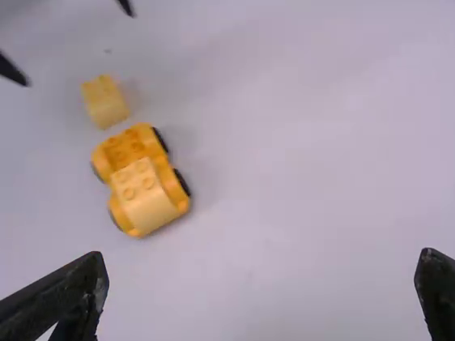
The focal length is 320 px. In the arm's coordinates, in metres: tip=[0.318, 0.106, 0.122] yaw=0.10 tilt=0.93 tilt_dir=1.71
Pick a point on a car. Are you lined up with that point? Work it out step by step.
Car: pixel (139, 179)
Spot straight below the gripper: (273, 297)
Error right in the picture ≈ -0.099 m
Error up in the picture ≈ 0.080 m
Picture right, in the arm's axes = (cos(yaw), sin(yaw)) = (cos(0.10), sin(0.10)) = (0.995, 0.100)
Picture up, in the arm's axes = (-sin(yaw), cos(yaw)) = (-0.100, 0.995)
Move = error right * picture right + error up * picture up = -0.099 * (0.995, 0.100) + 0.080 * (-0.100, 0.995) = (-0.107, 0.070) m
Goal = tip + move = (0.318, 0.106) + (-0.107, 0.070) = (0.211, 0.176) m
Distance to move = sqrt((-0.107)^2 + 0.070^2) = 0.128 m
Lined up (within 0.02 m)? 0.128 >= 0.02, so no
